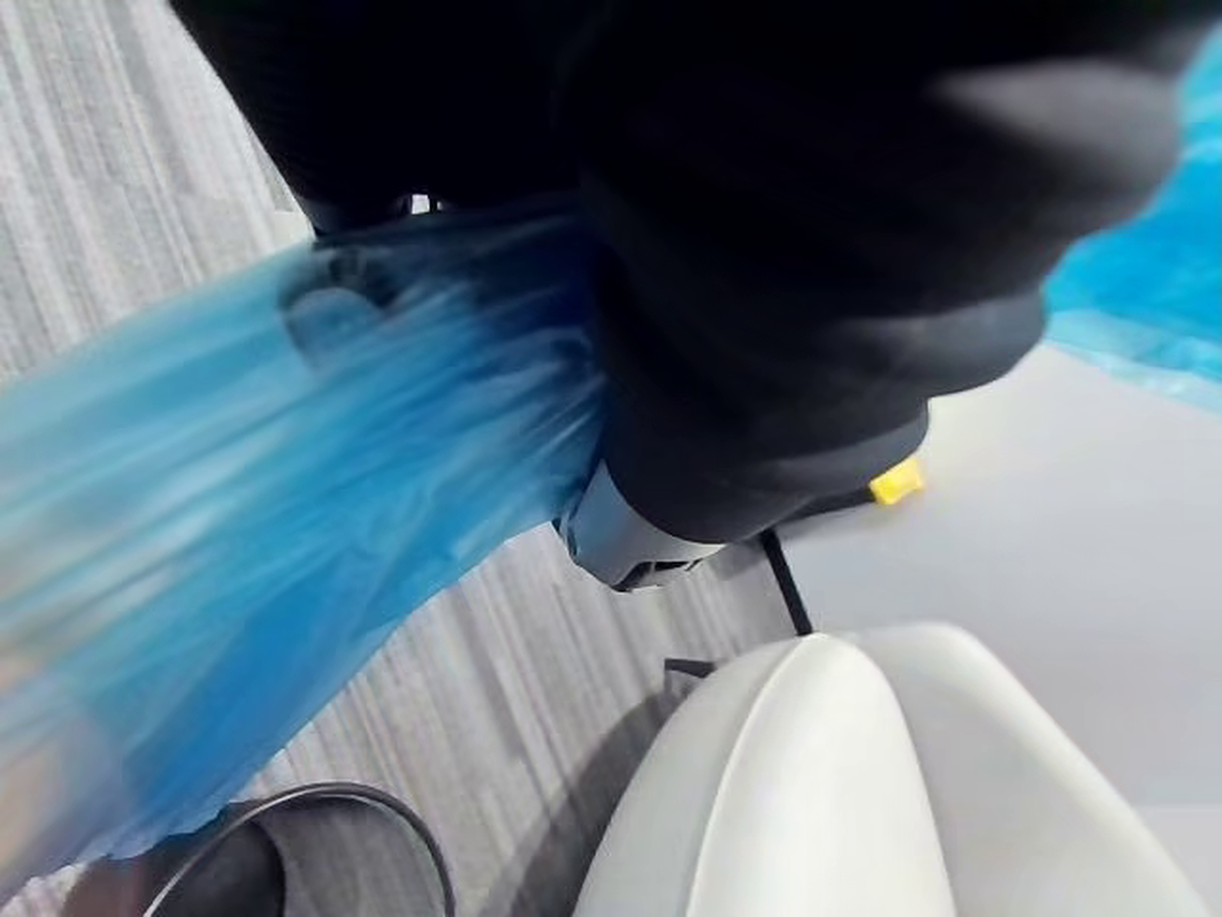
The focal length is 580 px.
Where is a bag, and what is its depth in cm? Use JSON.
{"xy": [268, 554], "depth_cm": 8.0}
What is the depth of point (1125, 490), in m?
1.227
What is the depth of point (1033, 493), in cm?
131.5
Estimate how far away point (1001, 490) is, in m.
1.346
